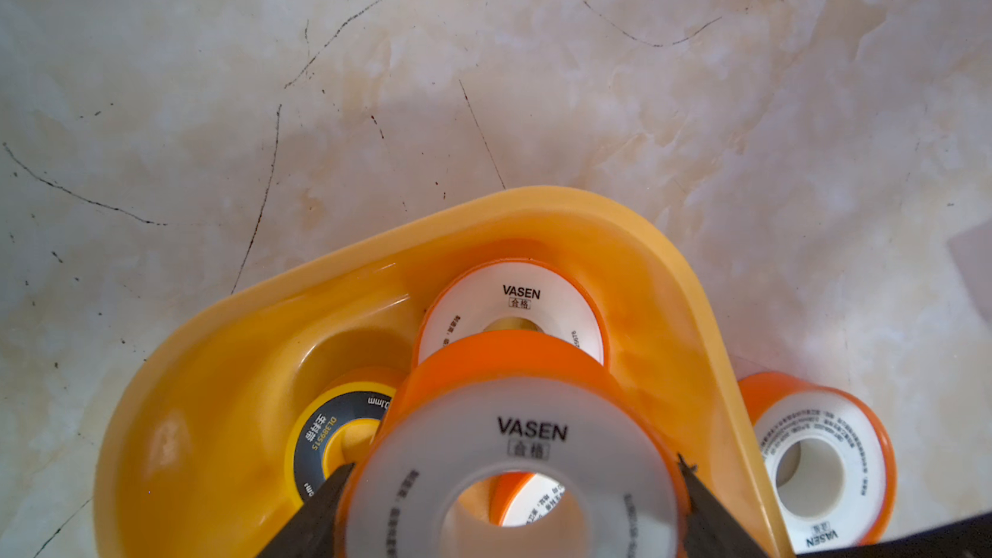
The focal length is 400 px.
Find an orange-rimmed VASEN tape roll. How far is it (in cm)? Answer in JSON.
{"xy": [508, 402], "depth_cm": 7.0}
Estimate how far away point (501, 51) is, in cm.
16.5
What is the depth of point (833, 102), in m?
0.18
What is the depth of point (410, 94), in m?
0.16
